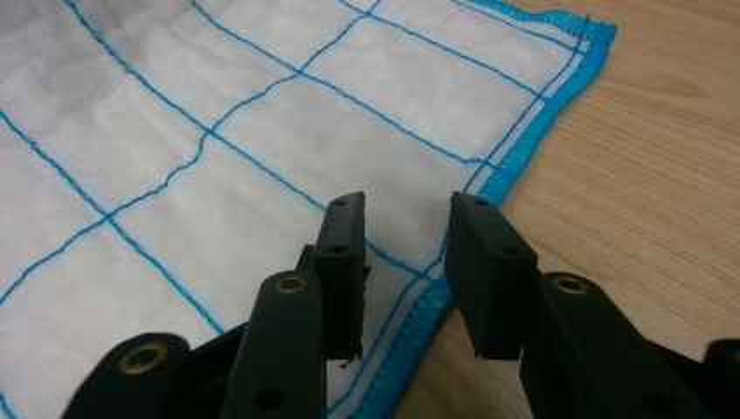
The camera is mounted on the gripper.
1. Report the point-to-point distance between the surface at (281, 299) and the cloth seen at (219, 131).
~9.7 cm
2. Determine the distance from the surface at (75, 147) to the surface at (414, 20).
~14.7 cm
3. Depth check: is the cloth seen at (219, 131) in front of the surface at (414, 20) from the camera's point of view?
yep
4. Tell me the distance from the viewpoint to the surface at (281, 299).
~6.4 cm
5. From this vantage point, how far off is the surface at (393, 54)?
~16.0 cm
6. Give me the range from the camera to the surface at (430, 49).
~16.1 cm
